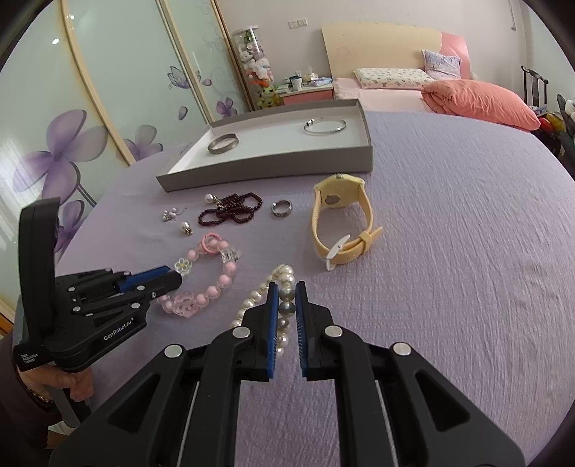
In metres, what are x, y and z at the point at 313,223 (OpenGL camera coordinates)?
(0.021, 0.008, -0.176)

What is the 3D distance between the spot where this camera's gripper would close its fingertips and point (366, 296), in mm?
61

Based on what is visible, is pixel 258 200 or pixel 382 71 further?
pixel 382 71

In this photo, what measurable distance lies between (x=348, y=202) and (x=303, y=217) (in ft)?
0.151

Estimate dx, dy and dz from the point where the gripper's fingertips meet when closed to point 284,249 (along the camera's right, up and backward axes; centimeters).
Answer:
(-0.3, 2.2, -6.8)

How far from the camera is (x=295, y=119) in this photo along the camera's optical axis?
15.41 inches

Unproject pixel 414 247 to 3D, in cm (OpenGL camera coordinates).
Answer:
(10.7, -1.2, -16.4)

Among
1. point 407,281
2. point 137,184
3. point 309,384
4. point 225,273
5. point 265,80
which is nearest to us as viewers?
point 309,384

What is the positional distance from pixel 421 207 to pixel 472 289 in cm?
9.6

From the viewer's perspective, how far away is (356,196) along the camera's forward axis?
0.197 m

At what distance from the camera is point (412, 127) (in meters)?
0.297

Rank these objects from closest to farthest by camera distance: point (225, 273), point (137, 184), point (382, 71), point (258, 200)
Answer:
point (225, 273), point (258, 200), point (137, 184), point (382, 71)

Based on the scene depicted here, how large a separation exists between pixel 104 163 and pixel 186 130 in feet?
2.248

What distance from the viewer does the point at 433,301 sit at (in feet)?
0.429

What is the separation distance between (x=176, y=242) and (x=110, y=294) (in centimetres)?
10.5

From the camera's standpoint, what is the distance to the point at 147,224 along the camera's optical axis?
0.288m

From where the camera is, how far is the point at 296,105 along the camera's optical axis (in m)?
0.379

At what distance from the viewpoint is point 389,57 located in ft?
4.519

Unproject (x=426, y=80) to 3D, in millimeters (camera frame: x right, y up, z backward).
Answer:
(1093, 1194, -1164)

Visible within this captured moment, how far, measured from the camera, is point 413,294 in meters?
0.140

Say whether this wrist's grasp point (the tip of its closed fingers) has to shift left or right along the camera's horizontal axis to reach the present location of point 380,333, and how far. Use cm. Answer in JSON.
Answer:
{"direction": "right", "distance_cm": 6.2}

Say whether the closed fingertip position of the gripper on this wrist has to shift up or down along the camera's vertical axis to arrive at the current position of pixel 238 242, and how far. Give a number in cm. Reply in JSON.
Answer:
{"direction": "up", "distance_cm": 2.7}

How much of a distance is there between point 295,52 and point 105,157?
6.123 feet

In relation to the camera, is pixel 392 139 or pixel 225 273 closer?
pixel 225 273

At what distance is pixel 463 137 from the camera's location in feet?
0.834

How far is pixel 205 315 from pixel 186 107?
4.817 ft

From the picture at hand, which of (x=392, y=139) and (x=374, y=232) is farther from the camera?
(x=392, y=139)
